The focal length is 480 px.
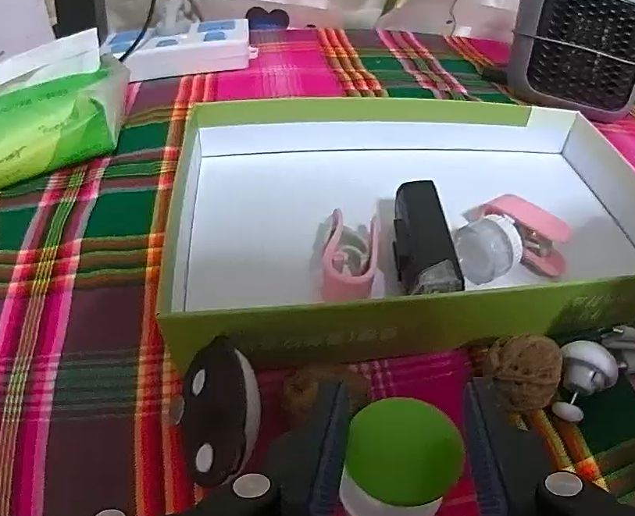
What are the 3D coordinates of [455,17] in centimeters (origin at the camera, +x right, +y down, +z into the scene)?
(14.6, -27.4, 47.9)

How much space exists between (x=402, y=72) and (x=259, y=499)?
38.5cm

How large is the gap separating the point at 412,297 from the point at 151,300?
0.111 meters

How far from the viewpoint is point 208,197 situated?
244 mm

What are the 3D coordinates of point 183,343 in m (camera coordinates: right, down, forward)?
(-0.045, 0.028, 0.155)

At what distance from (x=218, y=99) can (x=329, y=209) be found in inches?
6.13

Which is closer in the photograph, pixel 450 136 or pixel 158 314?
pixel 158 314

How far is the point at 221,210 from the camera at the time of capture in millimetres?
237

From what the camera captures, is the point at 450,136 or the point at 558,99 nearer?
the point at 450,136

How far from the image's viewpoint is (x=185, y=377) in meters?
0.159

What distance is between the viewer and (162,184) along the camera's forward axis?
25.6 centimetres

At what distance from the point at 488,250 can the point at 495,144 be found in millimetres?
123

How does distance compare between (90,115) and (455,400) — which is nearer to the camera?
(455,400)

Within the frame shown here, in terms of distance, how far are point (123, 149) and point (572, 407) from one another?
0.281 m

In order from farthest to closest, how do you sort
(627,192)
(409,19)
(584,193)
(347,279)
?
(409,19) → (584,193) → (627,192) → (347,279)

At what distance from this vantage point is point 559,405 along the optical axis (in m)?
0.153

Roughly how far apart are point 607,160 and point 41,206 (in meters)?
0.335

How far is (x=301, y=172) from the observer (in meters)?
0.261

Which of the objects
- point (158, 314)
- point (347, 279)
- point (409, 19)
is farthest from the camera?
point (409, 19)

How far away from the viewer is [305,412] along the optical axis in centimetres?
14.3

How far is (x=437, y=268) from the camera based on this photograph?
173 millimetres

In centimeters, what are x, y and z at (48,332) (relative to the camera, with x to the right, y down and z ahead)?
(-11.8, 3.0, 18.2)

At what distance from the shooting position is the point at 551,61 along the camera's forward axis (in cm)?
32.6
